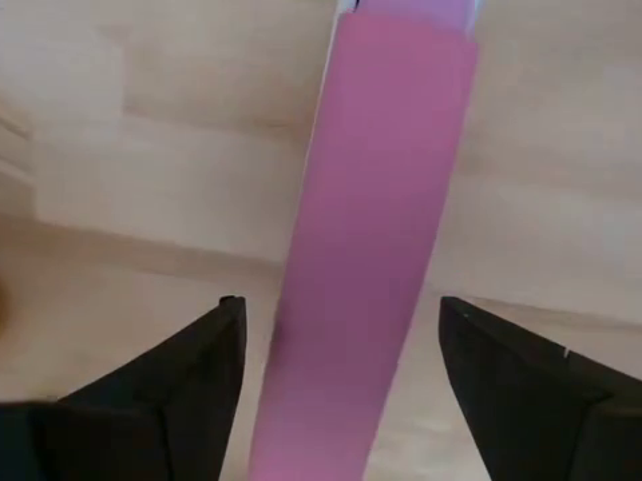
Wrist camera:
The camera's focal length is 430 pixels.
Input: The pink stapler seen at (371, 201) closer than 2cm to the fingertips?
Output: nope
